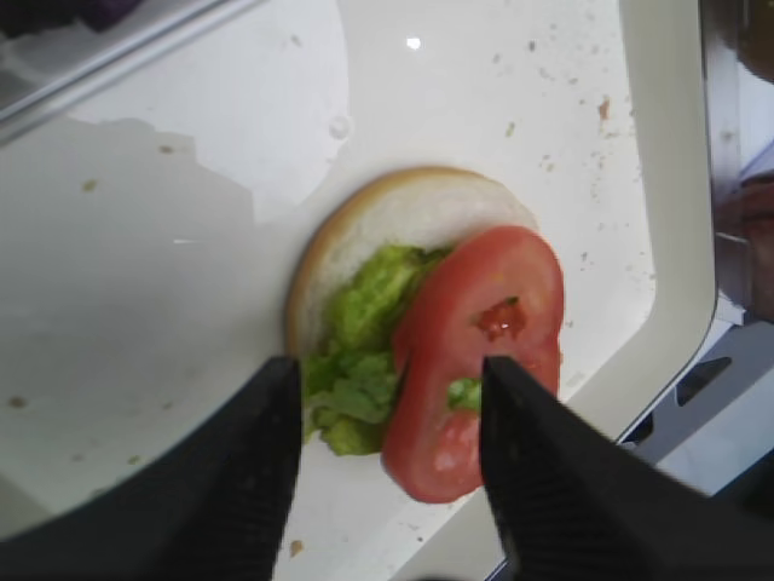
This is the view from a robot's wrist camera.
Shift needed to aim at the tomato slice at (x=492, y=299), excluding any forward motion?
right by 28 mm, then up by 1 mm
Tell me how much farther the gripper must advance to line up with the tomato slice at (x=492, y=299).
46 mm
